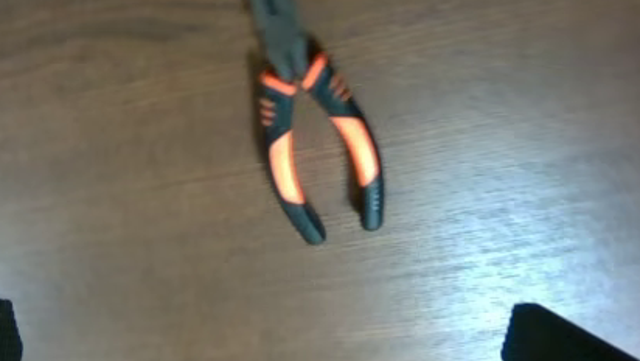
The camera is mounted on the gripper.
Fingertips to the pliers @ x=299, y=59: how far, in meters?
0.151 meters
